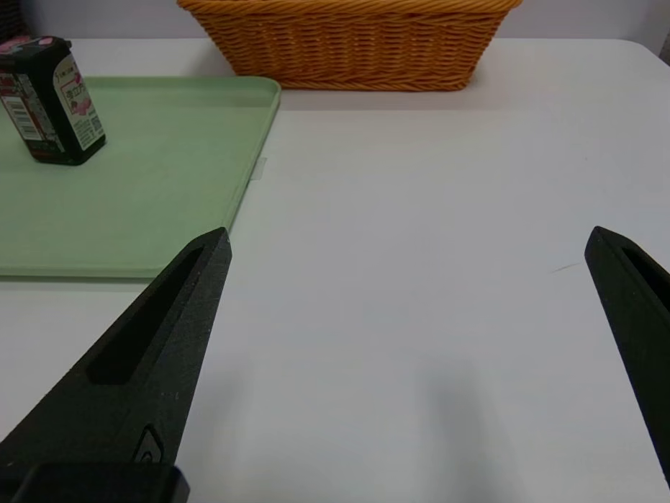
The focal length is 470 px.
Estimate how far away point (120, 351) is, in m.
0.08
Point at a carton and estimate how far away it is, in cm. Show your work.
Location: (45, 101)
Edge pixels: (10, 117), (85, 84)
Size in pixels = √((85 - 10)² + (117 - 84)²) = 82 px
True size ≈ 5.5 cm
Distance = focal length × true size / size in pixels = 470 × 5.5 / 82 = 31.5 cm
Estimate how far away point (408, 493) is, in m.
0.18
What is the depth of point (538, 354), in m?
0.23
